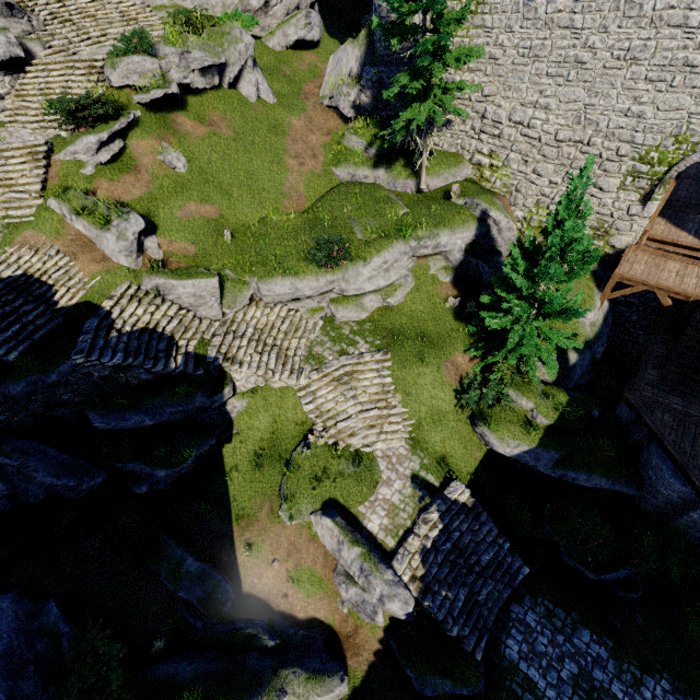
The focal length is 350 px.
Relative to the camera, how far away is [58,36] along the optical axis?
57.5 feet

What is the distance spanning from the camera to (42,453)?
12266 mm

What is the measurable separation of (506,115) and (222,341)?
16370mm

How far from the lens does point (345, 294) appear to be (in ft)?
51.9

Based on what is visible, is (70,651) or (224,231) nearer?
(70,651)

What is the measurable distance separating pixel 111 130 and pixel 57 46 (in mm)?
8169

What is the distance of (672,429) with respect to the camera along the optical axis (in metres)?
12.6

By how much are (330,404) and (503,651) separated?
1019 cm

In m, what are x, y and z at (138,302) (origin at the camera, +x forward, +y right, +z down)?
(13.98, -8.45, -1.90)

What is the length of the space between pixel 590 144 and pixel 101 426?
74.5ft

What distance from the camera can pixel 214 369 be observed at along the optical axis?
13.9 meters

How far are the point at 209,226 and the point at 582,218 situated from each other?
1479 centimetres

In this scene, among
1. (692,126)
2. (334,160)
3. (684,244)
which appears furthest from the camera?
(334,160)

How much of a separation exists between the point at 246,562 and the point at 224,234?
1410 centimetres

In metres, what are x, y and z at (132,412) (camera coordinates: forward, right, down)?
(12.76, -7.91, 2.29)

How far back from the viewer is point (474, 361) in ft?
50.6

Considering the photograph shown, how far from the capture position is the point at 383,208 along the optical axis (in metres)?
16.7

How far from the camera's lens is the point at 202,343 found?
47.1 ft

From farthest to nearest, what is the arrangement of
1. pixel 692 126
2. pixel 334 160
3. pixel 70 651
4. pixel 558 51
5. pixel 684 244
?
pixel 334 160 → pixel 684 244 → pixel 558 51 → pixel 692 126 → pixel 70 651

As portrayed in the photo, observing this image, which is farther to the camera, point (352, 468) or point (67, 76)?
point (67, 76)

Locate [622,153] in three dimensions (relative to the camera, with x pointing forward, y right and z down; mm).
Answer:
(14586, 11372, -8182)

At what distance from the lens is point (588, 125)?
1480 centimetres

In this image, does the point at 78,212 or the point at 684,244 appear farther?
the point at 684,244
